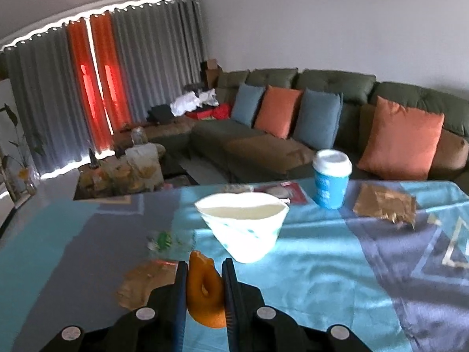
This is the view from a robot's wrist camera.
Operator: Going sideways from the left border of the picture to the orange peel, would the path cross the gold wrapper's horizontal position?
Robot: No
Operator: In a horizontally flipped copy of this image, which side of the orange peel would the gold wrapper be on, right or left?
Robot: Left
